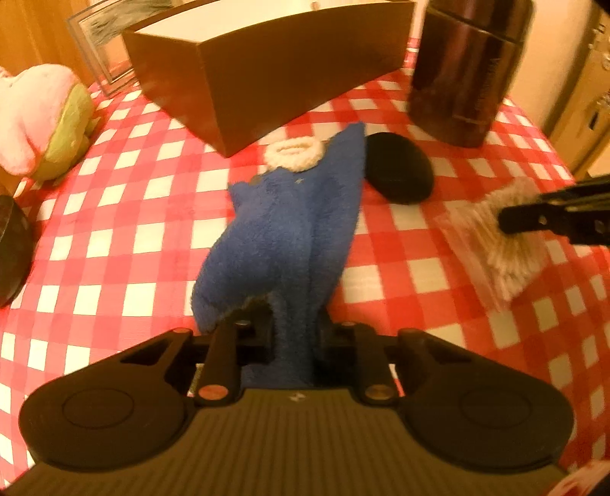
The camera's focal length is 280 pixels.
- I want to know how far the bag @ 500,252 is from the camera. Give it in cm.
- approx. 16.9 cm
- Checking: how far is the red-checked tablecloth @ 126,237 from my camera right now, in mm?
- approx. 216 mm
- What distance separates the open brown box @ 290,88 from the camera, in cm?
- approx. 24.9 cm
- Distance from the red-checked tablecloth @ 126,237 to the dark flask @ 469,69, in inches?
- approx. 13.6 in
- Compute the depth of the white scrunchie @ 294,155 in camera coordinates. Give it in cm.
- approx. 23.6 cm
